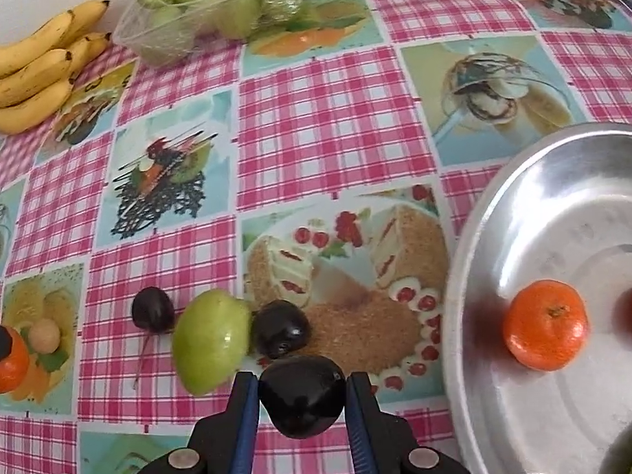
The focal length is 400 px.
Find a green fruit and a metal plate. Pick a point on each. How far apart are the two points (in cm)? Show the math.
Green fruit: pixel (210, 335), depth ~ 17.9 cm
Metal plate: pixel (596, 204), depth ~ 17.1 cm
Difference across the image ~ 21.6 cm
Depth difference = 17.9 - 17.1 = 0.8 cm
Distance = sqrt(difference across the image**2 + depth difference**2) = sqrt(21.6**2 + 0.8**2) = 21.6 cm
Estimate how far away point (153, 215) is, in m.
0.258
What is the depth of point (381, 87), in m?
0.240
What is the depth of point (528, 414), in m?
0.152
